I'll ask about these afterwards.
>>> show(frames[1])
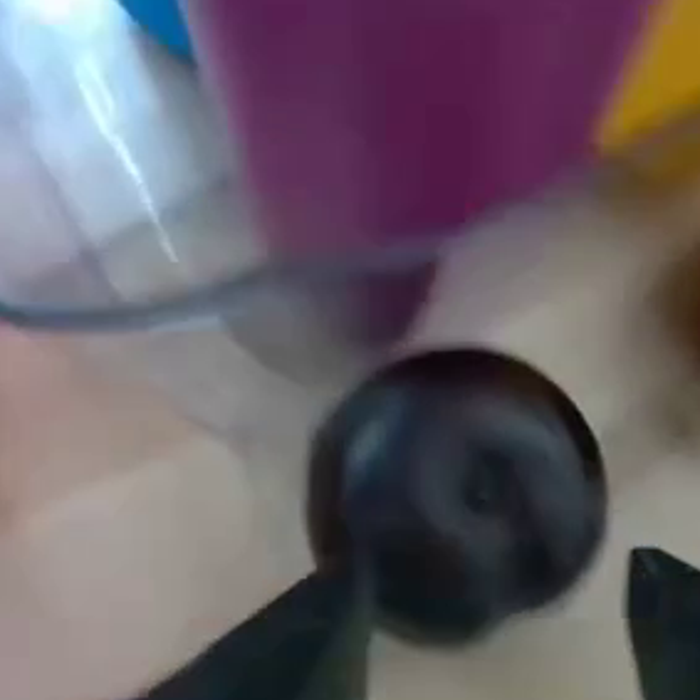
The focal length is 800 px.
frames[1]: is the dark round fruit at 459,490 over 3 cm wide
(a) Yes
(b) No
a
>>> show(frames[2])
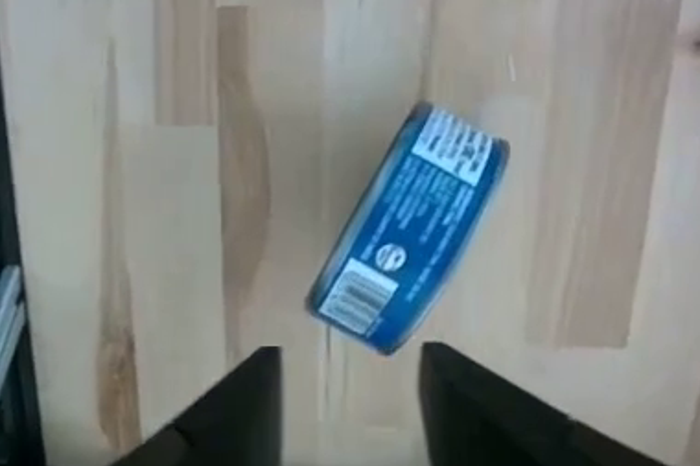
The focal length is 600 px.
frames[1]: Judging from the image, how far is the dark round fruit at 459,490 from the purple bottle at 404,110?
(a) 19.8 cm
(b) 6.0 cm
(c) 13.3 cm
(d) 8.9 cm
b
